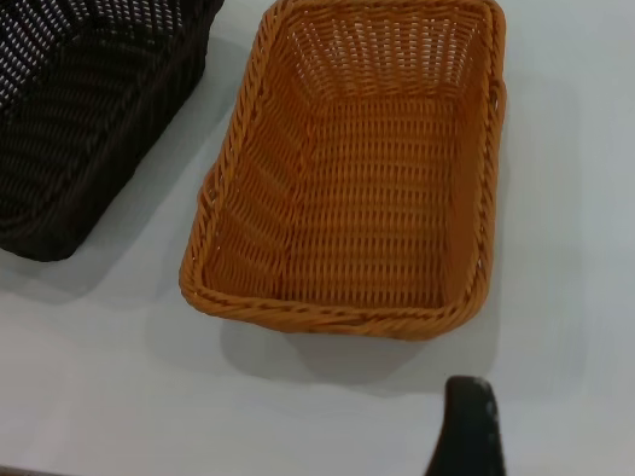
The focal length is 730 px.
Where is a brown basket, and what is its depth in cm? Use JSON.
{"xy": [356, 173], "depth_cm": 57.1}
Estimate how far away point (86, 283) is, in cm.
56.0
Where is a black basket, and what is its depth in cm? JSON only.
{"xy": [85, 88], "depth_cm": 65.1}
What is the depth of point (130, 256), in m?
0.569
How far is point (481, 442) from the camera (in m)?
0.101
